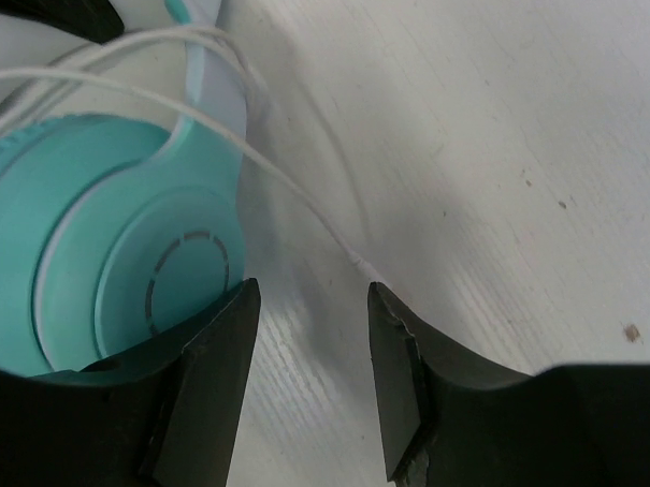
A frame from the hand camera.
Question: Could you estimate how far the teal ear cup at (126, 271) is from the camera?
a. 6.5 cm
b. 2.7 cm
c. 10.2 cm
d. 4.2 cm
Answer: c.

Question: Guess how far pixel (305, 478) is from the lens.
a. 9.3 cm
b. 4.8 cm
c. 35.8 cm
d. 18.3 cm
Answer: d.

Question: Seen from the camera, which is farther off, pixel (332, 188) or pixel (437, 336)?
a. pixel (437, 336)
b. pixel (332, 188)
Answer: b.

Question: I'd like to know which is nearer the camera: pixel (443, 177) or pixel (73, 216).
a. pixel (443, 177)
b. pixel (73, 216)
Answer: b.

Question: the depth at pixel (466, 50)?
a. 16.7 cm
b. 7.6 cm
Answer: a.

